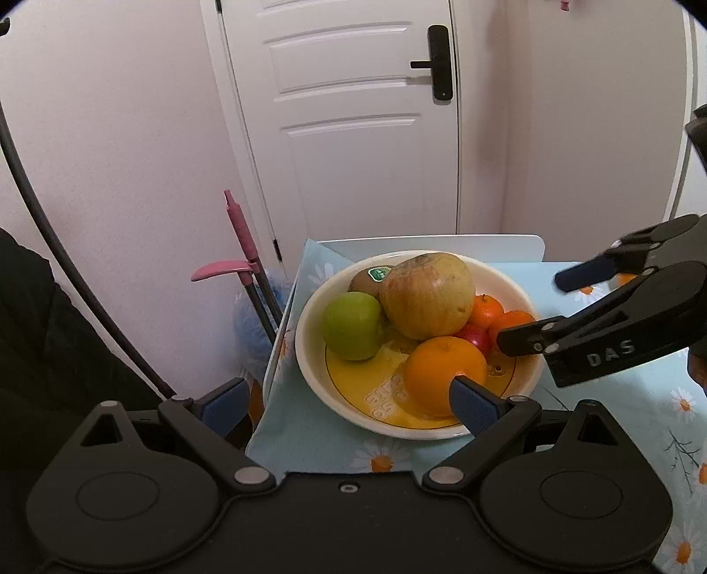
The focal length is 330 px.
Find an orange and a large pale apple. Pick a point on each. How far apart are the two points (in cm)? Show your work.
Orange: at (435, 361), depth ≈ 20.5 cm
Large pale apple: at (428, 293), depth ≈ 22.0 cm
Difference in the image plane ≈ 4.4 cm
Depth difference = 22.0 − 20.5 = 1.5 cm
Straight-line distance = √(difference in the image plane² + depth difference²) = √(4.4² + 1.5²) = 4.6 cm
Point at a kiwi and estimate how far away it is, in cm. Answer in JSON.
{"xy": [369, 280], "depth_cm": 28.7}
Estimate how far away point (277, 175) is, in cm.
117.2
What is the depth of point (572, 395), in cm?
21.7
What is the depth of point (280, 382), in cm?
23.2
